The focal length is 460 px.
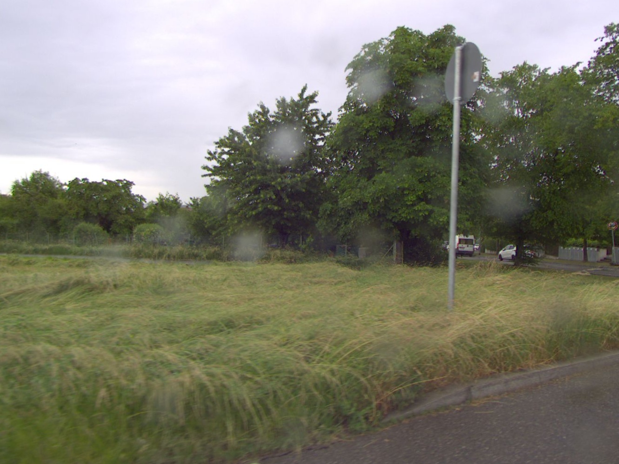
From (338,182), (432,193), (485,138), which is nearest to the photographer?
(432,193)

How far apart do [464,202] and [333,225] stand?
19.5ft

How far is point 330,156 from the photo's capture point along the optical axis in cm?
2202

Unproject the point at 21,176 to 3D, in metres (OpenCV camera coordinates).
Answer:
(-31.83, -5.90, 49.34)

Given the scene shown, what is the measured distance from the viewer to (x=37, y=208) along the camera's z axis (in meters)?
42.6

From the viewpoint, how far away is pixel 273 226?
25715 mm

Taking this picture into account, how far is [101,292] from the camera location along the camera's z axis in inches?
310

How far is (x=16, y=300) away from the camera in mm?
7580

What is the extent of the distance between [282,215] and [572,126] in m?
13.9

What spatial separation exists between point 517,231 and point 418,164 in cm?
988

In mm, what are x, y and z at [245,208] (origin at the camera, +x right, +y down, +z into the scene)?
(-3155, -1139, 22356)

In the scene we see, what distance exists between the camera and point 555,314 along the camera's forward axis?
550 cm

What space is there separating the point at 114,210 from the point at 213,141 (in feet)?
102

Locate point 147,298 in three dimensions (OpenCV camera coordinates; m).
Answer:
(-2.89, 1.13, 8.08)

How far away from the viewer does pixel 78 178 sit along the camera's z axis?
4468 centimetres

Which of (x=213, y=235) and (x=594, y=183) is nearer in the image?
(x=594, y=183)

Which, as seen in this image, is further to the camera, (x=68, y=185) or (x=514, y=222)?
(x=68, y=185)

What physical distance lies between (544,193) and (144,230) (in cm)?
2741

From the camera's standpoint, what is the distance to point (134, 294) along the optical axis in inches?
324

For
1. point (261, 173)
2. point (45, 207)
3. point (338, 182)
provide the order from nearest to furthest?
point (338, 182)
point (261, 173)
point (45, 207)

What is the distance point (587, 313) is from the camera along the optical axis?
18.9 ft

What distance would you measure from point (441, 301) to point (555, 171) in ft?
67.9

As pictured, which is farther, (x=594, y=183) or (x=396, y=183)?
(x=594, y=183)
